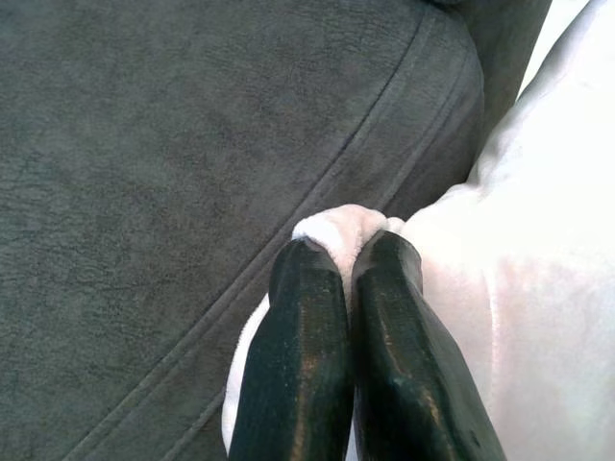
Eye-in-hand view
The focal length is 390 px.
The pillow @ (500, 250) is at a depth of 13.1cm.
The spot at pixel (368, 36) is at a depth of 20.9cm.
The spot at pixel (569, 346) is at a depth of 12.2cm.
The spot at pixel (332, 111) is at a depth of 19.6cm.
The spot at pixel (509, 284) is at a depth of 12.4cm.
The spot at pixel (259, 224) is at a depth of 17.9cm.
